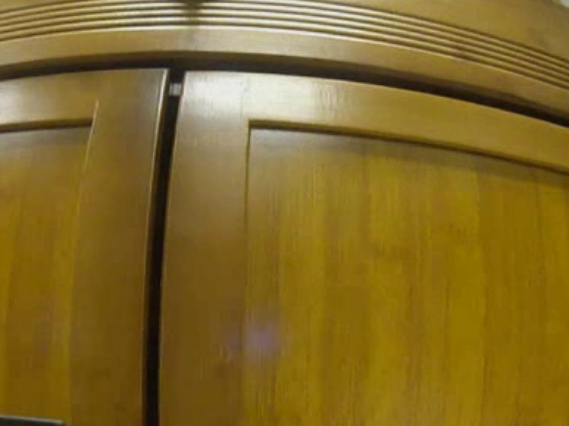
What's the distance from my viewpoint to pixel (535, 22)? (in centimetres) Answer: 29.6 centimeters
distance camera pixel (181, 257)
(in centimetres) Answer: 19.9 centimeters
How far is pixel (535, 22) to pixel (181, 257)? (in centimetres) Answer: 31.9 centimeters
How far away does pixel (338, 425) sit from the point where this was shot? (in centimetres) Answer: 18.4 centimeters
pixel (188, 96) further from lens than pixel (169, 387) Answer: yes
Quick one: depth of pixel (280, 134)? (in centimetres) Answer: 22.3 centimeters
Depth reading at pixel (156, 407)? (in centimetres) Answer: 18.5 centimeters
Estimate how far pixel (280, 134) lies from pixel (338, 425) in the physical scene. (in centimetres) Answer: 15.4 centimeters
